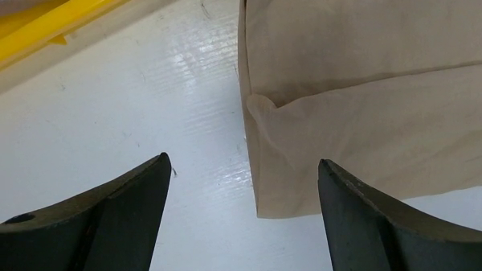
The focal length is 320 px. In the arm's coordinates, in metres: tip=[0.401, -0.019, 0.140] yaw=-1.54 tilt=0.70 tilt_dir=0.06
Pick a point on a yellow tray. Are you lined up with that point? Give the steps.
Yellow tray: at (27, 30)
Spot straight below the gripper: (254, 122)
Offset right in the picture ≈ -0.146 m
Offset up in the picture ≈ 0.070 m
Picture right, in the arm's axes = (cos(yaw), sin(yaw)) = (cos(-1.54), sin(-1.54)) = (0.031, -1.000)
Picture up, in the arm's axes = (-sin(yaw), cos(yaw)) = (1.000, 0.031)
Move = offset right · picture right + offset up · picture up = -0.146 · (0.031, -1.000) + 0.070 · (1.000, 0.031) = (0.065, 0.148) m
New position = tip + move = (0.401, -0.019) + (0.065, 0.148) = (0.466, 0.129) m
Distance to move = √(0.065² + 0.148²) = 0.162 m
Lined up (within 0.02 m)? 0.162 ≥ 0.02, so no
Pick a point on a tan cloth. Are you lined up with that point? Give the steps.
Tan cloth: at (377, 34)
Spot straight below the gripper: (254, 122)
Offset right in the picture ≈ 0.100 m
Offset up in the picture ≈ 0.074 m
Picture right, in the arm's axes = (cos(yaw), sin(yaw)) = (cos(-1.54), sin(-1.54)) = (0.031, -1.000)
Picture up, in the arm's axes = (-sin(yaw), cos(yaw)) = (1.000, 0.031)
Move = offset right · picture right + offset up · picture up = 0.100 · (0.031, -1.000) + 0.074 · (1.000, 0.031) = (0.077, -0.098) m
New position = tip + move = (0.401, -0.019) + (0.077, -0.098) = (0.478, -0.117) m
Distance to move = √(0.077² + (-0.098)²) = 0.125 m
Lined up (within 0.02 m)? 0.125 ≥ 0.02, so no
